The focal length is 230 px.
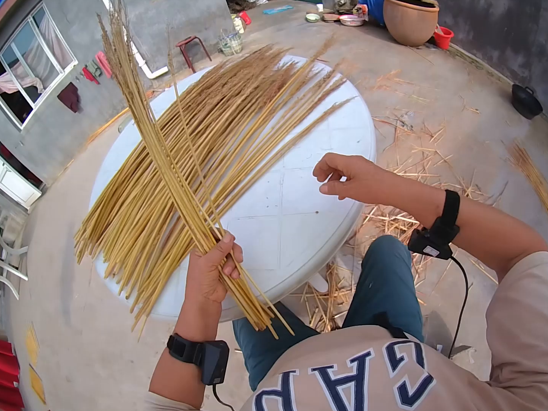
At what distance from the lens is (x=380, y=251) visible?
561mm

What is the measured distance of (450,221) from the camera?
0.747 ft

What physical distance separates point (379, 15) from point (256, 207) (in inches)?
122.76

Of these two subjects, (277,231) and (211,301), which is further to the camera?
(277,231)

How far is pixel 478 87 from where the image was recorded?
1389 millimetres

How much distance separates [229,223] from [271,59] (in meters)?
0.560

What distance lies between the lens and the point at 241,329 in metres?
0.522

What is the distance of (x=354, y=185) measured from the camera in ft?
0.949

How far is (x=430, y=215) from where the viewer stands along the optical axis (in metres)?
0.245

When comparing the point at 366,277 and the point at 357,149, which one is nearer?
the point at 357,149

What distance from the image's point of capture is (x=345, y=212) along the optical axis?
394 millimetres

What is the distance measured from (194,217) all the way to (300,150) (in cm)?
26.5

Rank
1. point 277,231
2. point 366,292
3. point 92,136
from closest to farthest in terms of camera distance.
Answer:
point 277,231 → point 366,292 → point 92,136

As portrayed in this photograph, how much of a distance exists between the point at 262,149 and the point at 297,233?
209 mm

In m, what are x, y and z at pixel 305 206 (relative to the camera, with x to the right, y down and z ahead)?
(0.056, 0.002, 0.415)

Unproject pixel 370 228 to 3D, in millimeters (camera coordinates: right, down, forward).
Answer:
(477, 112, 1084)

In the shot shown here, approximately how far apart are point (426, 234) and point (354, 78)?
185.7cm

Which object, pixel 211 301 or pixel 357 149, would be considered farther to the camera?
pixel 357 149

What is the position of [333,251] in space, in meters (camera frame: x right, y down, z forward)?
(0.104, 0.081, 0.393)

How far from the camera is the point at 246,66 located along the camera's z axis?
631mm

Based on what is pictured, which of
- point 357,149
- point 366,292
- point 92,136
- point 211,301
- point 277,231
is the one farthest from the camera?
point 92,136

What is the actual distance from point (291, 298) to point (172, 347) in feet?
2.469

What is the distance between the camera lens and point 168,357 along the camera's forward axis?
0.260m
